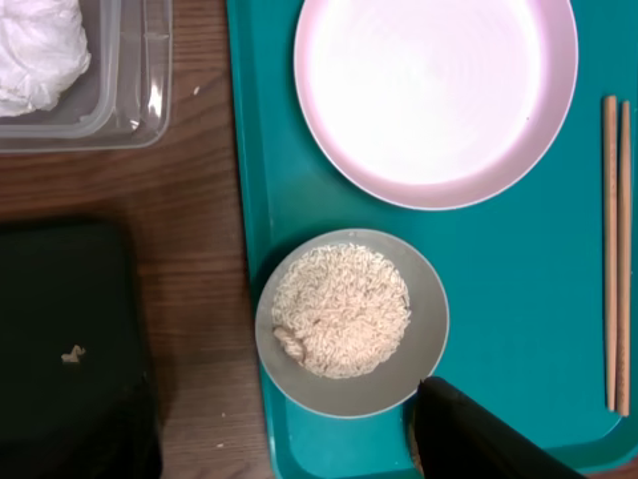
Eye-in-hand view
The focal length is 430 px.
Vertical end effector aim correction toward the pale pink plate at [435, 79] (wrist cam):
Up.
gap fingertips the teal tray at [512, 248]:
27.7cm.
range to the pale pink plate:
29.2cm.
the pale pink plate side relative to gripper (left/right):
Right.
